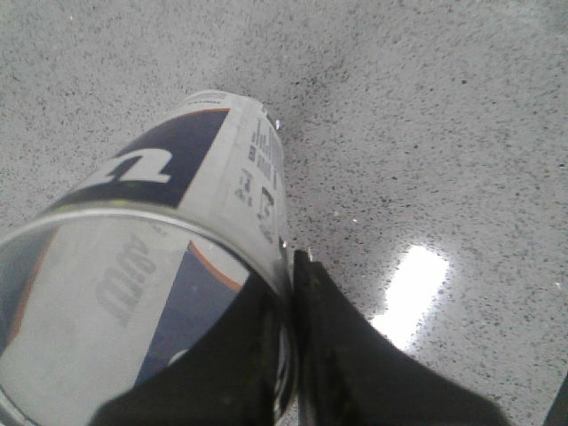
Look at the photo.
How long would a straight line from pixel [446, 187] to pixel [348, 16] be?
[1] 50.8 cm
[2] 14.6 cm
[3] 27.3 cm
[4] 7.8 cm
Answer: 2
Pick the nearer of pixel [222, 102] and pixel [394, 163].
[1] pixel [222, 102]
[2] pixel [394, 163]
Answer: 1
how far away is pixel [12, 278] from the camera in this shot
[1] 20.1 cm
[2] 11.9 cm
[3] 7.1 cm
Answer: 2
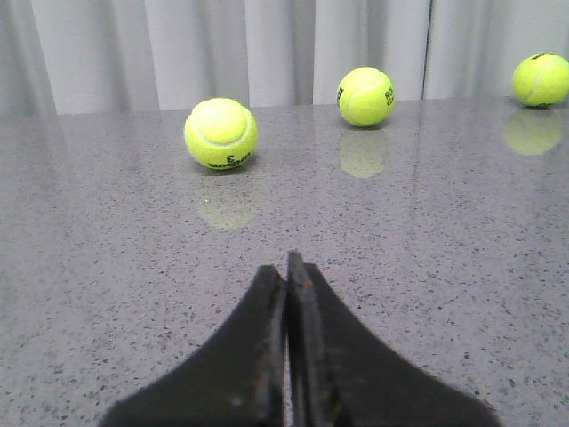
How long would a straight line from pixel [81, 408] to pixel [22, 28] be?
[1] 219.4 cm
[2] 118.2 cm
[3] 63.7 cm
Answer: 3
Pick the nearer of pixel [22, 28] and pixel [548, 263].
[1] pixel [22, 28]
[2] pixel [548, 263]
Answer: 2
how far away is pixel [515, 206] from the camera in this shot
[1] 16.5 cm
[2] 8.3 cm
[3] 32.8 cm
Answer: 3
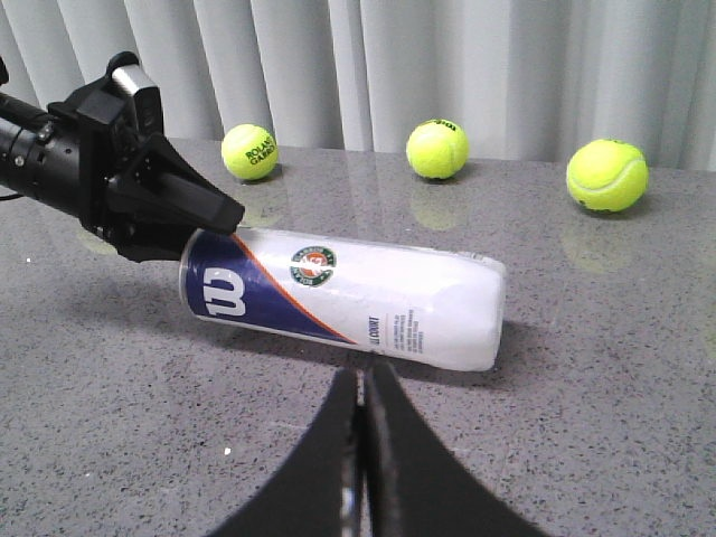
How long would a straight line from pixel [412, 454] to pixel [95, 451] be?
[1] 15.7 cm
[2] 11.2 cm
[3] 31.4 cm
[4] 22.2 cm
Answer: 3
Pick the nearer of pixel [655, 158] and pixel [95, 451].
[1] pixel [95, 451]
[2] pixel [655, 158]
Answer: 1
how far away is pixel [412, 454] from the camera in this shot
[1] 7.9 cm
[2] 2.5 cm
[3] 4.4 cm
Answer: 1
